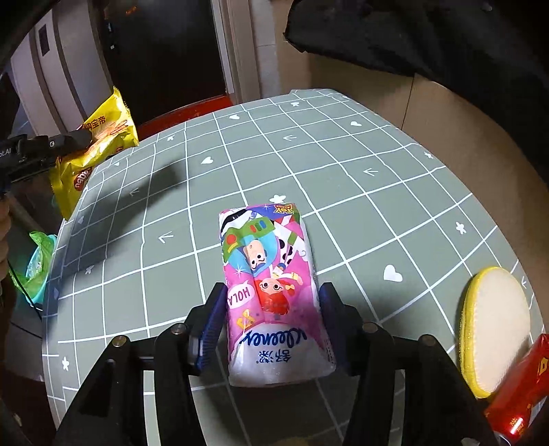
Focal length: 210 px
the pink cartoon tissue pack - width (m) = 0.046
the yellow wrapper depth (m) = 0.122
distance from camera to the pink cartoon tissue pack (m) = 0.087
